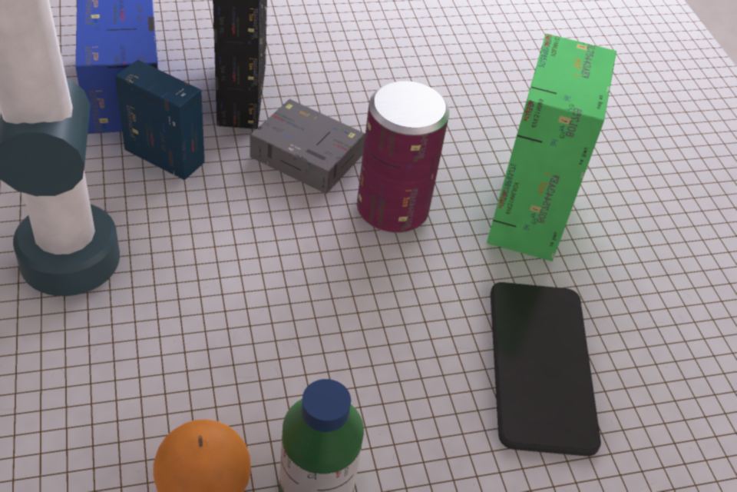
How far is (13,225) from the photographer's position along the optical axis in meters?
0.780

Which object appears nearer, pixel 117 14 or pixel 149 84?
pixel 149 84

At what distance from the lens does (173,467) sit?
58.6cm

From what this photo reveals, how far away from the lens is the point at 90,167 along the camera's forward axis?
0.836 m

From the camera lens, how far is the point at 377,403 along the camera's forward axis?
0.696 meters

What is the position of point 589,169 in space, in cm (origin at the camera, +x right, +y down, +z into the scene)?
(21.6, -7.5, 90.0)

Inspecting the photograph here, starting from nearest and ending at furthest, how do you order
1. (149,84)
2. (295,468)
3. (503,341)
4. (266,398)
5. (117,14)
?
(295,468) → (266,398) → (503,341) → (149,84) → (117,14)

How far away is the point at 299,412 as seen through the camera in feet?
1.887

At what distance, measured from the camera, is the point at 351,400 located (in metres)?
0.695

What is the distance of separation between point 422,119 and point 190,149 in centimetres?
21.9

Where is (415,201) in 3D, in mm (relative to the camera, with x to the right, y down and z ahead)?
(40, -38, 788)

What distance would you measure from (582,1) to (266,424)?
27.09 inches

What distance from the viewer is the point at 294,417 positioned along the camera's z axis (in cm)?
57.9

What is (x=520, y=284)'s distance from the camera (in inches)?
30.67

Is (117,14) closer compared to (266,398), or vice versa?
(266,398)

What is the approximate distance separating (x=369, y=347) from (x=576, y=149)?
22.4 cm

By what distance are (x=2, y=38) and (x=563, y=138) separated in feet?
1.337
